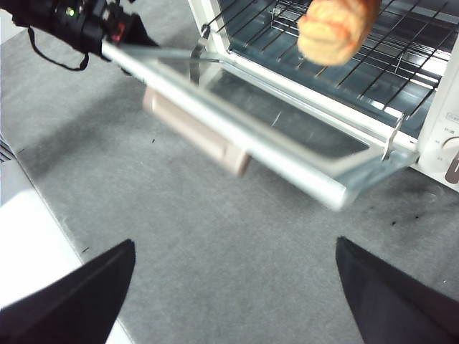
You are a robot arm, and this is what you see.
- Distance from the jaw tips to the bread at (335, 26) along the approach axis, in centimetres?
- ~20.5 cm
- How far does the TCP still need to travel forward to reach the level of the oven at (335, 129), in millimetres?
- ~271 mm
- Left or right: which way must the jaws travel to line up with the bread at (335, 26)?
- Right
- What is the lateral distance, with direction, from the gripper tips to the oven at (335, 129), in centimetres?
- Right by 11.8 cm
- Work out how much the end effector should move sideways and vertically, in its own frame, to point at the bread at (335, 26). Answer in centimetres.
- Right by 8.6 cm and up by 8.7 cm
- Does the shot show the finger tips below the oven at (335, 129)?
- Yes
